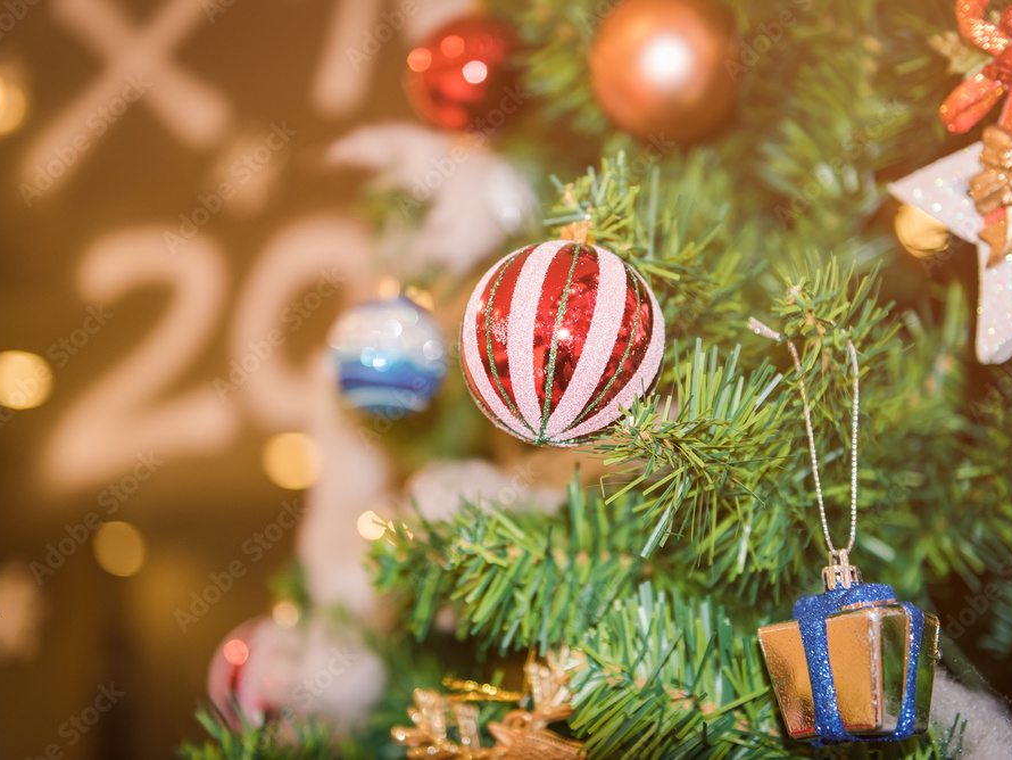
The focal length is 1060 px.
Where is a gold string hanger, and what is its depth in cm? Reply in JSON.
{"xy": [838, 556], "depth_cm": 31.7}
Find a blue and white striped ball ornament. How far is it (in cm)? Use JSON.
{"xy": [388, 356], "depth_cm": 50.8}
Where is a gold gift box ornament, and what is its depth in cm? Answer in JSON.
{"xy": [853, 662], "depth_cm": 28.9}
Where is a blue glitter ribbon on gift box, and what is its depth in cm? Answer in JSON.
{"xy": [823, 672], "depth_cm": 29.3}
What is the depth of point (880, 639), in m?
0.286
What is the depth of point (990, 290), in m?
0.372
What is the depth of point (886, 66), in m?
0.435
